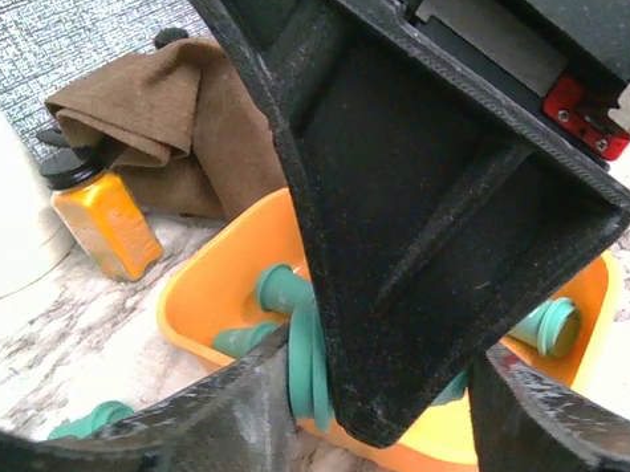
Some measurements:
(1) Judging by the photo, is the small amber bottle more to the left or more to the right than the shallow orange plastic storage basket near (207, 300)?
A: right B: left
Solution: B
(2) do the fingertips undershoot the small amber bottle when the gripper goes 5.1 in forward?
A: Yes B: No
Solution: A
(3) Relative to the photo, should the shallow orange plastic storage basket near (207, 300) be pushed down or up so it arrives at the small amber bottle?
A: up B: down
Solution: A
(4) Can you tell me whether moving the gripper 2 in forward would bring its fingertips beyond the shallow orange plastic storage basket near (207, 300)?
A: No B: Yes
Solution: A
